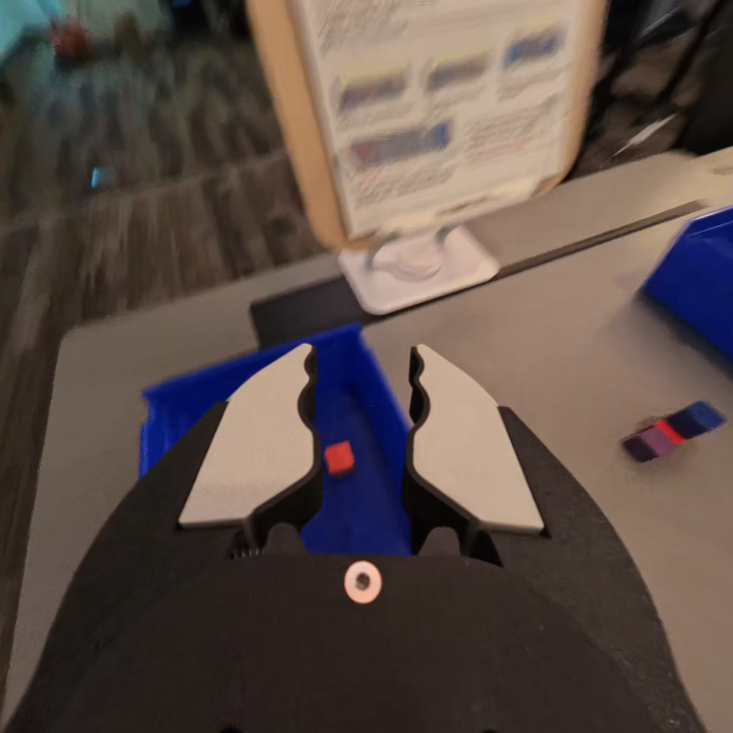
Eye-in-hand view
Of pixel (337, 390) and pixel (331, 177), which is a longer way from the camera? Between pixel (337, 390) and pixel (331, 177), the one lying at greater depth is pixel (337, 390).
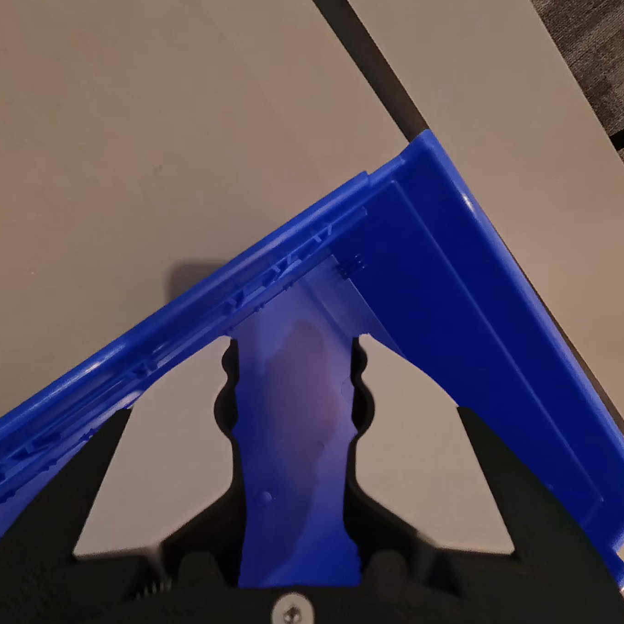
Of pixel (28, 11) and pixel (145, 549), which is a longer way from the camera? Between pixel (28, 11) and pixel (145, 549), the one lying at greater depth is pixel (28, 11).
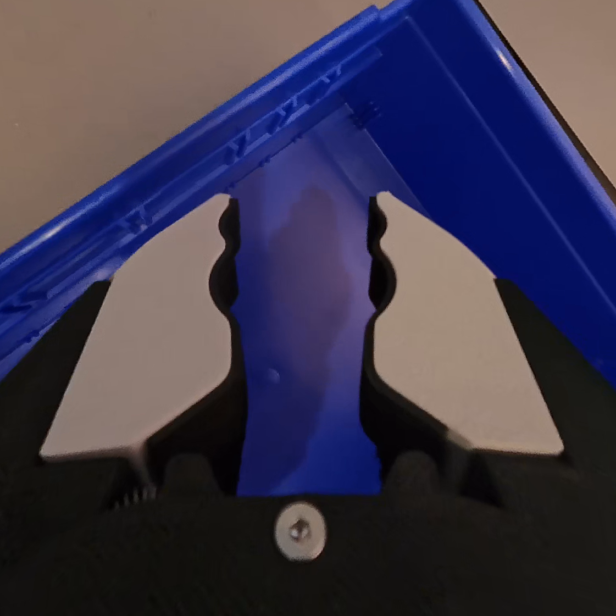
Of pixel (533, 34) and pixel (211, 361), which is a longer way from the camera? Between pixel (533, 34) and pixel (211, 361), the one lying at greater depth is pixel (533, 34).
